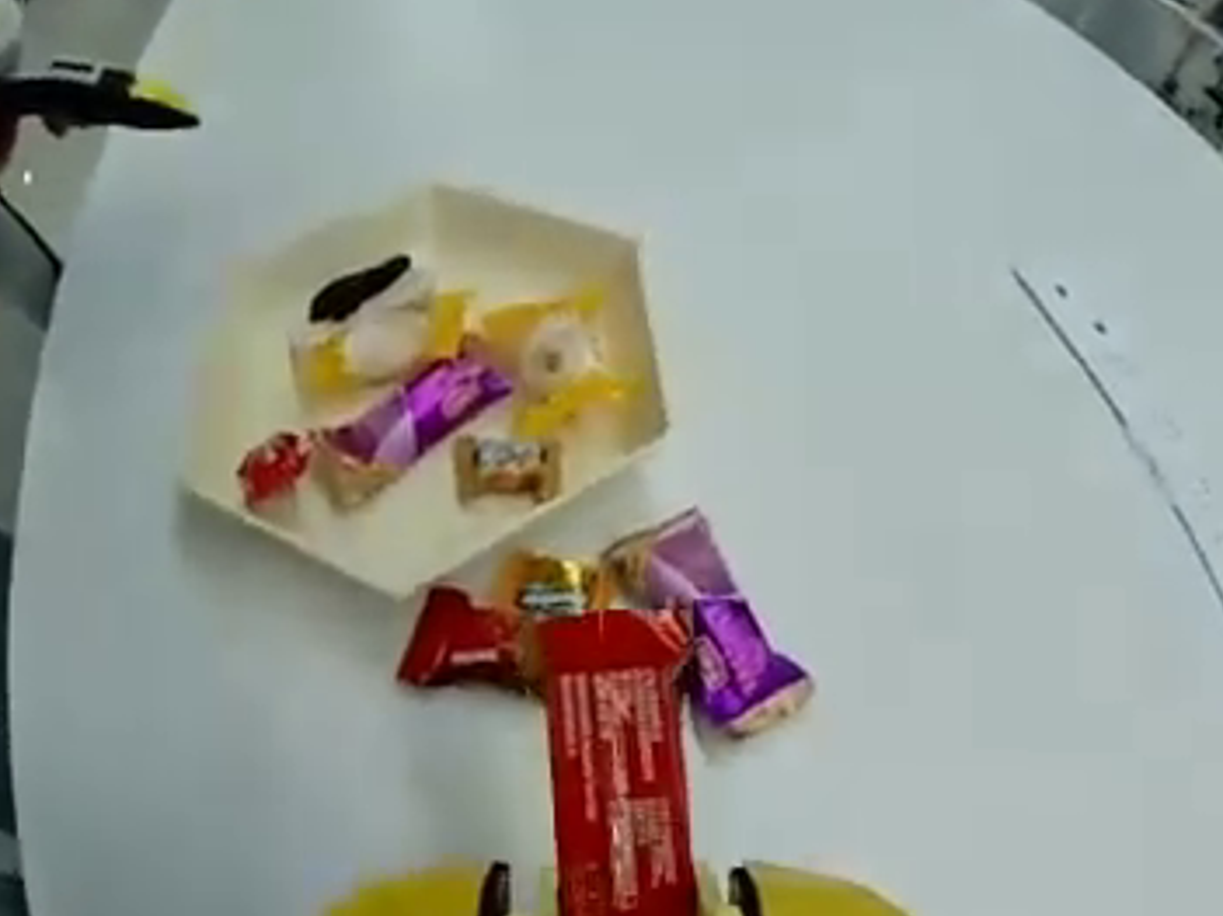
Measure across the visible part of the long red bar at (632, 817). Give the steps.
Physical size ≈ 2.5 cm
Edge pixels: (557, 821), (689, 815)
Apparent size = √((689 − 557)² + (821 − 815)²) = 132 px
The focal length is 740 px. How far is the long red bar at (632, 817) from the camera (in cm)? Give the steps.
Depth = focal length × physical size / apparent size = 740 × 2.5 / 132 = 14.0 cm
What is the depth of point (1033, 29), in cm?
69.2
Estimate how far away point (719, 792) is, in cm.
24.4
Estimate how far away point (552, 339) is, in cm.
29.6
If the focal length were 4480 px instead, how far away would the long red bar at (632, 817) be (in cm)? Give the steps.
Depth = focal length × physical size / apparent size = 4480 × 2.5 / 132 = 84.8 cm
